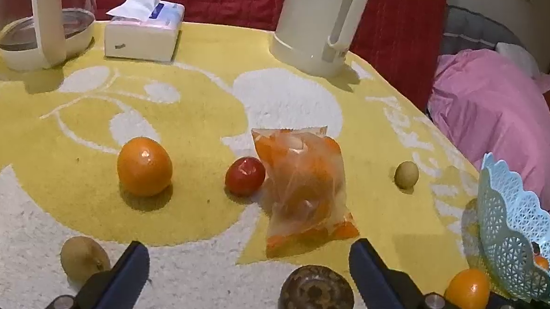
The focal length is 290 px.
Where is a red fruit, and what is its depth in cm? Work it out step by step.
Position in the image: (245, 176)
Edge pixels: (228, 168), (261, 186)
Apparent size = sqrt((261 - 228)**2 + (186 - 168)**2) = 38 px
Physical size ~ 2.6 cm
Distance from the camera = focal length * physical size / apparent size = 290 * 2.6 / 38 = 19.8 cm
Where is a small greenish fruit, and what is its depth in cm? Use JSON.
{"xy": [407, 174], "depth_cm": 25.3}
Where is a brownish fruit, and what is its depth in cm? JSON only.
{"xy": [84, 259], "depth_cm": 12.4}
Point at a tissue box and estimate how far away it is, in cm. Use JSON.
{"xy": [144, 31], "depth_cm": 31.0}
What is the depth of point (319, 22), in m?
0.37
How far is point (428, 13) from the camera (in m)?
0.93
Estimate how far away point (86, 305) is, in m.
0.07
